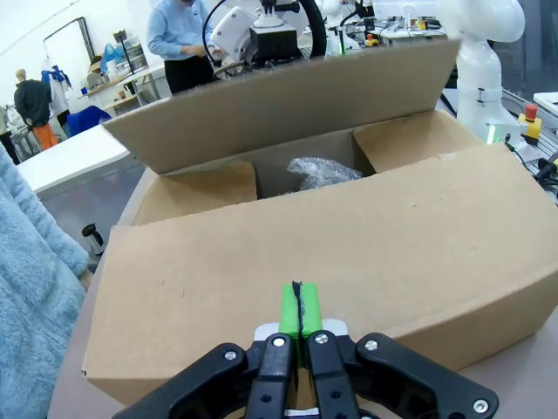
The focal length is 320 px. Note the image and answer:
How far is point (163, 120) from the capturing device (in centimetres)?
26.8

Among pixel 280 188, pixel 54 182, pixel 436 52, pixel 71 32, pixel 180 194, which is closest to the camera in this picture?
pixel 436 52

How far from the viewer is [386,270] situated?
16.5 cm

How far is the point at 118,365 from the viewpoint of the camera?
0.508 feet

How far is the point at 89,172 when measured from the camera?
0.849 metres

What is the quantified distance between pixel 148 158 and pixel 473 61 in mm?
661

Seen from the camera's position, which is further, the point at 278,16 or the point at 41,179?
the point at 41,179

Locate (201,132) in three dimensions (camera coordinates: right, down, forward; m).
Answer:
(-0.074, -0.079, 0.295)

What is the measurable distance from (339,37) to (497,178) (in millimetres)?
2102

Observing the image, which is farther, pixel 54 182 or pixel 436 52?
pixel 54 182

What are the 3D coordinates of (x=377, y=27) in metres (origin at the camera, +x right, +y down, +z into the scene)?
(0.775, -1.450, 2.080)

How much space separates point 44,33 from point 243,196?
5.528 metres

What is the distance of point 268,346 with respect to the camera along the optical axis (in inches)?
3.91

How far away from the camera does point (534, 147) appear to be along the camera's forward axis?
24.76 inches

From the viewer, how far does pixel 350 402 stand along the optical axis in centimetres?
7.0

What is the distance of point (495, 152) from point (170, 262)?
259mm

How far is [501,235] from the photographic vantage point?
0.541 ft

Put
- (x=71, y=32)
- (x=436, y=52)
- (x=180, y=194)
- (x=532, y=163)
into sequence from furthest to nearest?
(x=71, y=32) → (x=532, y=163) → (x=180, y=194) → (x=436, y=52)

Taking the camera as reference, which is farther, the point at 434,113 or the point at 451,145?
the point at 434,113

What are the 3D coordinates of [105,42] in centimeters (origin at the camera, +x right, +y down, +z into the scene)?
(-254.1, -252.6, 368.0)

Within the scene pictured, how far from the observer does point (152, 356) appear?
0.158 metres

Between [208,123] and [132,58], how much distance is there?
4.350 m

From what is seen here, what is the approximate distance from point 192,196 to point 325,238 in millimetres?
167
